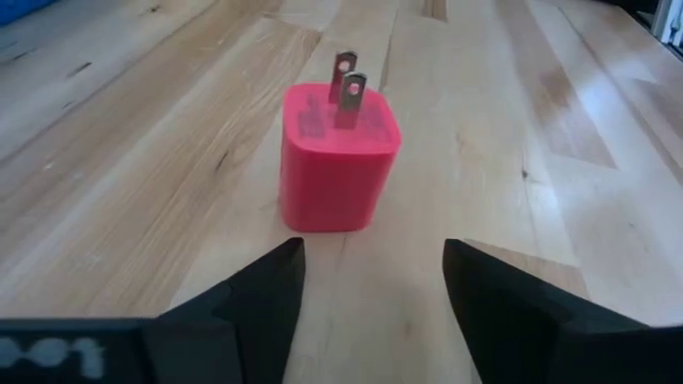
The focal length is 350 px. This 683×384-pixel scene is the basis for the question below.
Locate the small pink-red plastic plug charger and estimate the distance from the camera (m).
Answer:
(338, 160), 0.095 m

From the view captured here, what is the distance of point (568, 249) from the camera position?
0.136 metres

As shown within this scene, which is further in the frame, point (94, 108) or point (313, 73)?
point (313, 73)

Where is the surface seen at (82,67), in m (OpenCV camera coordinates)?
(-0.121, -0.059, 0.158)

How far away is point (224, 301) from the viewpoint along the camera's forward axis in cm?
6.6

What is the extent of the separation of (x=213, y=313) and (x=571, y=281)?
0.125 metres

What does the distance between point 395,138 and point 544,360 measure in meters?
0.063

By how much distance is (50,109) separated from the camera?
0.137 metres

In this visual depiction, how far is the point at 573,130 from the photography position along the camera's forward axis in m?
0.200

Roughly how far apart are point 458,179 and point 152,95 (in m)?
0.142

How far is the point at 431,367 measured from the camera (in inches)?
3.81

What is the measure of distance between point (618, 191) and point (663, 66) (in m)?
0.232

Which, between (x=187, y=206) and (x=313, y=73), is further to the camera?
(x=313, y=73)

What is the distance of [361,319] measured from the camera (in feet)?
0.336

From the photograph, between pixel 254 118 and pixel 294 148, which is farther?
pixel 254 118

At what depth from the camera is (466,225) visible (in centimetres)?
13.5

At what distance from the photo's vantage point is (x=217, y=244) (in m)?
0.110

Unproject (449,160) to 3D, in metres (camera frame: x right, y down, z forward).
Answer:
(0.049, -0.016, 0.161)
